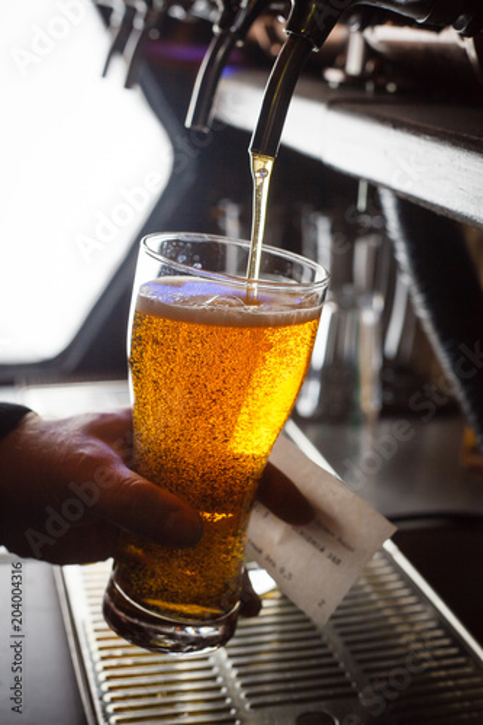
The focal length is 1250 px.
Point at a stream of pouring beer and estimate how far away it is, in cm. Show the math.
Position in the image: (258, 216)
Opposite edges: (253, 302), (261, 154)
Size in pixels = √((261 − 253)² + (302 − 154)²) = 148 px
Actual size ≈ 6.0 cm
Distance = focal length × actual size ÷ size in pixels = 1250 × 6.0 ÷ 148 = 50.7 cm
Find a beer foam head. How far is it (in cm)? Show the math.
Position in the image: (225, 303)
Opposite edges: (138, 296), (319, 311)
Size in pixels = √((319 − 138)² + (311 − 296)²) = 182 px
Actual size ≈ 7.7 cm
Distance = focal length × actual size ÷ size in pixels = 1250 × 7.7 ÷ 182 = 52.9 cm
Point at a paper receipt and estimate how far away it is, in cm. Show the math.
Position in the image: (318, 541)
Opposite edges: (290, 441), (327, 619)
Size in pixels = √((327 − 290)² + (619 − 441)²) = 182 px
Actual size ≈ 8.9 cm
Distance = focal length × actual size ÷ size in pixels = 1250 × 8.9 ÷ 182 = 61.1 cm
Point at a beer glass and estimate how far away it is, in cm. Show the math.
Position in the image: (206, 419)
Opposite edges: (168, 651), (235, 242)
Size in pixels = √((235 − 168)² + (651 − 242)²) = 414 px
Actual size ≈ 18.3 cm
Distance = focal length × actual size ÷ size in pixels = 1250 × 18.3 ÷ 414 = 55.3 cm
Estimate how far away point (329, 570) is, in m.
0.60
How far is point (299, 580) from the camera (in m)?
0.61
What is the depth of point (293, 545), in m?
0.62
